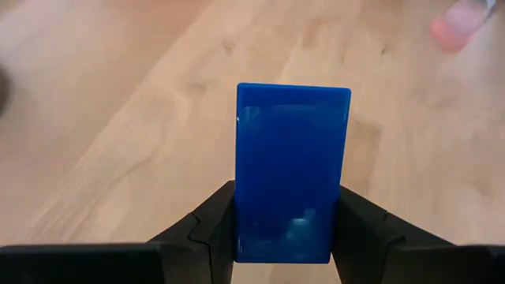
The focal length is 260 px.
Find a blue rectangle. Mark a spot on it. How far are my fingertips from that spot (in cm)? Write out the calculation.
Where the fingertips would meet: at (278, 189), depth ≈ 11.0 cm
Blue rectangle: at (292, 117), depth ≈ 8.0 cm
Forward = object depth - fingertip depth = 8.0 - 11.0 = -3.0 cm
Right of the fingertips ≈ 0.2 cm
Down from the fingertips ≈ -2.8 cm
Total distance = √(forward² + right² + down²) = √((-3.0)² + 0.2² + (-2.8)²) = 4.1 cm
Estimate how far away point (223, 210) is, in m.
0.076
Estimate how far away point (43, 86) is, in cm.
18.1
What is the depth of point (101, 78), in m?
0.190
